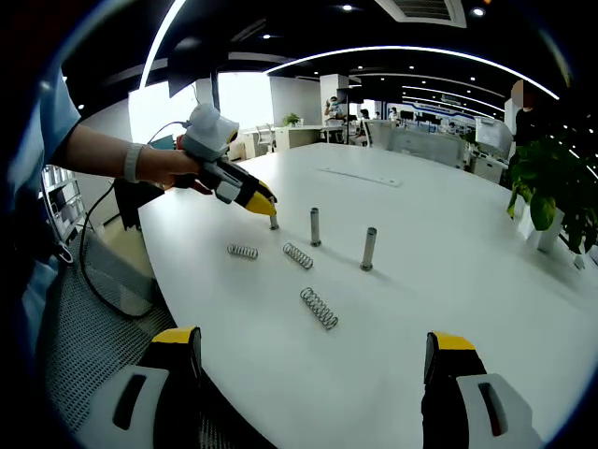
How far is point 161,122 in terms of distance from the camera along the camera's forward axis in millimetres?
2675

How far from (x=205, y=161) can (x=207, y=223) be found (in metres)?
0.182

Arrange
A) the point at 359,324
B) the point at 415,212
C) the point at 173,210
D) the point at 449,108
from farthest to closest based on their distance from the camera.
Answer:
the point at 449,108
the point at 173,210
the point at 415,212
the point at 359,324

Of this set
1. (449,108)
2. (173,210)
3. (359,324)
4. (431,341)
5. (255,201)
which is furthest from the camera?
(449,108)

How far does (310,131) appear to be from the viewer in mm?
3659

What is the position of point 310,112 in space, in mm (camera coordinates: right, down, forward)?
(107, -3519, 4815)

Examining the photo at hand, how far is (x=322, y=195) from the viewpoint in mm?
463

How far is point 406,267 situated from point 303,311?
15.2 centimetres

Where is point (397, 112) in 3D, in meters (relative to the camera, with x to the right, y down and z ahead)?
(2.429, -3.341, 4.150)

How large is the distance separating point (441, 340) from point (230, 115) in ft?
16.399

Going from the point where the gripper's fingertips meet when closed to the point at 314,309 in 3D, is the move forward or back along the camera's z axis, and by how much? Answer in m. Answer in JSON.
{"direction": "forward", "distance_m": 0.073}

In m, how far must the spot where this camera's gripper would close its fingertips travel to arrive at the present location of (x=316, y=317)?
0.074

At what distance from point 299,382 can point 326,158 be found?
0.820 m

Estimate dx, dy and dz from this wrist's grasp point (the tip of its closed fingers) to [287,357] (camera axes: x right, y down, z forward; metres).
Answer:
(-0.022, 0.049, 0.033)

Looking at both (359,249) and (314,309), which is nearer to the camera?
(314,309)

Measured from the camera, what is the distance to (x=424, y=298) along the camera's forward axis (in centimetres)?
19.9

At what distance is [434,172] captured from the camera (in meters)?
0.649

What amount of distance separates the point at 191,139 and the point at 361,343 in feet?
1.031

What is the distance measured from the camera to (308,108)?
4718mm

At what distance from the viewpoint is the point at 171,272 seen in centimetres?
25.9

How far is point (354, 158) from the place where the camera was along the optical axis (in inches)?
31.08

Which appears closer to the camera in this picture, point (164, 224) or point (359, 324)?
point (359, 324)

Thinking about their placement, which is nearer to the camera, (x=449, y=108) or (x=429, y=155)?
(x=429, y=155)

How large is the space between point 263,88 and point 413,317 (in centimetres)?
538.5

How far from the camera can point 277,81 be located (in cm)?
390.1

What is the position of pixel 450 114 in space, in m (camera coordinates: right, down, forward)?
(4.149, -3.542, 3.754)

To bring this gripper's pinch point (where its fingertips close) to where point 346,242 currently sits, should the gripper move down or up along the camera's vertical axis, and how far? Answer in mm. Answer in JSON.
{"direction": "up", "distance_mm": 54}
